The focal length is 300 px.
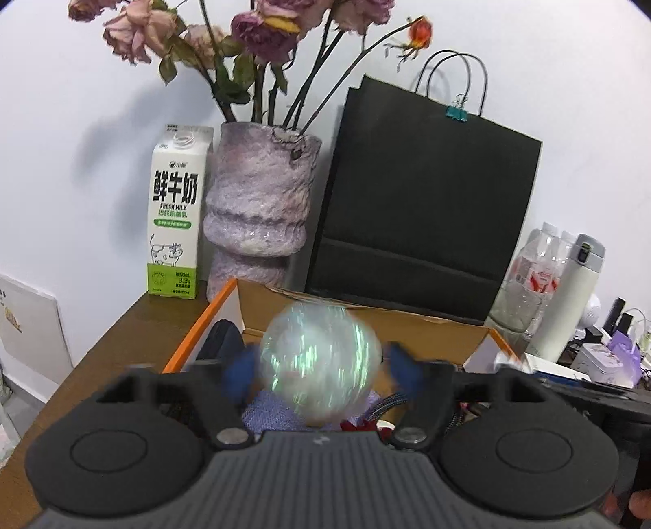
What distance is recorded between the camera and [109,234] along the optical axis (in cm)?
45.7

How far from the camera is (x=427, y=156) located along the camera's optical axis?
327mm

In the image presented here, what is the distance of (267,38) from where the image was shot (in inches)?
7.78

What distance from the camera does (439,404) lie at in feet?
0.236

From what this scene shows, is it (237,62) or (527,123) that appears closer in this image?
(237,62)

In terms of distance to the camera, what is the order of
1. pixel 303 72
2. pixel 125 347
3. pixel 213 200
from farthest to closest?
pixel 303 72
pixel 213 200
pixel 125 347

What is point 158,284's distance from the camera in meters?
0.378

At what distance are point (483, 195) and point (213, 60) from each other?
0.355 metres

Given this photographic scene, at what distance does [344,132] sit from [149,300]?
33.2 cm

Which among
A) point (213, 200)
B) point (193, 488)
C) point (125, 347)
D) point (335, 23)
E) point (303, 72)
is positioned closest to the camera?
point (193, 488)

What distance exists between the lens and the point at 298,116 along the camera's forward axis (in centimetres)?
29.3

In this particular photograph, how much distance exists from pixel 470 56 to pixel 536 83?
5.62 inches

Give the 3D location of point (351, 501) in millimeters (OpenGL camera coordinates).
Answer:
(5, -39, -41)

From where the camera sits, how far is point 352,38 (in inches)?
13.82

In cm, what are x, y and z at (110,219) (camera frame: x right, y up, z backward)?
(-38.4, 9.6, -44.7)

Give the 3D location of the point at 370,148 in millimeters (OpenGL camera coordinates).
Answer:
(54, 139, -321)

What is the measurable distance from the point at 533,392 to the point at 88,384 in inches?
12.88

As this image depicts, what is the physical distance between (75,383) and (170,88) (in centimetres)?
43.5

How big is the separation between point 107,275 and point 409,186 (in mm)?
552

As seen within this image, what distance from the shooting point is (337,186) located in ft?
1.091

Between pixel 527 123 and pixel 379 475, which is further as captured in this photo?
pixel 527 123

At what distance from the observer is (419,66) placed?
36.6cm
